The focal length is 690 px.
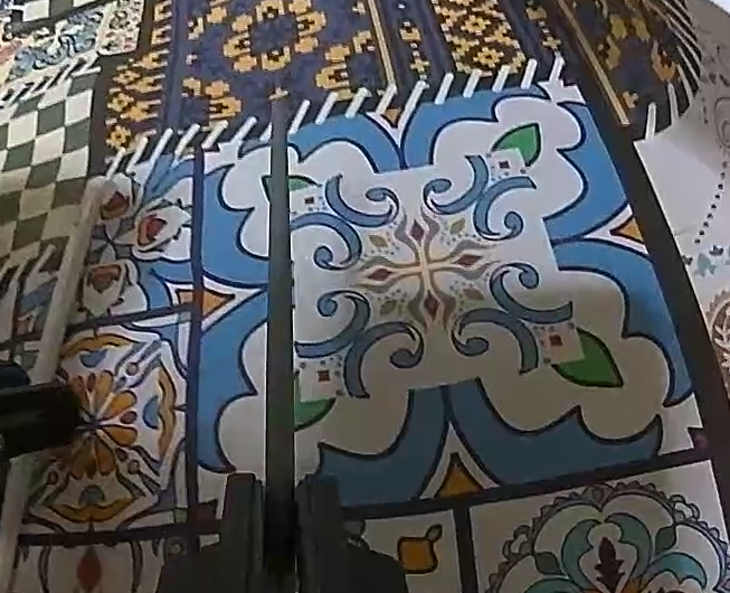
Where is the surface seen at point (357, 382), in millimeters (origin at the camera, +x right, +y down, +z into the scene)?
(-2, 22, 176)

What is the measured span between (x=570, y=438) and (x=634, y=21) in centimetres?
13.0

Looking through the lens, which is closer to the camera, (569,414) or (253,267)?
(569,414)

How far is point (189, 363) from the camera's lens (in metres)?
0.19

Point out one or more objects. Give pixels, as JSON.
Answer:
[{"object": "thin dark utensil", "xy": [278, 306]}]

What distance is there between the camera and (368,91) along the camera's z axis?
0.756ft

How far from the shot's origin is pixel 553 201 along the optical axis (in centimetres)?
19.6

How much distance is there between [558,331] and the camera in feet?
0.57

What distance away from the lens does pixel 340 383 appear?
17.7cm

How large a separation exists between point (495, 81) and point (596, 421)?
0.12 metres

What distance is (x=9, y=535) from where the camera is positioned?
0.567 feet

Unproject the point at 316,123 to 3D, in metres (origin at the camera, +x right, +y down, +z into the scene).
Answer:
(-0.015, -0.058, 0.227)

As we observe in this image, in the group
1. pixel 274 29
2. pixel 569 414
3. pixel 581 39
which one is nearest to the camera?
pixel 569 414

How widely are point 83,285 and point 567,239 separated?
0.491 ft

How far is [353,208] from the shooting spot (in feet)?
0.68

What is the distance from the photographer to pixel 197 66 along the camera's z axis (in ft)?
0.84

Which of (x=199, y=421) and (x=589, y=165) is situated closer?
(x=199, y=421)

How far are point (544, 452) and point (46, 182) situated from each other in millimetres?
201
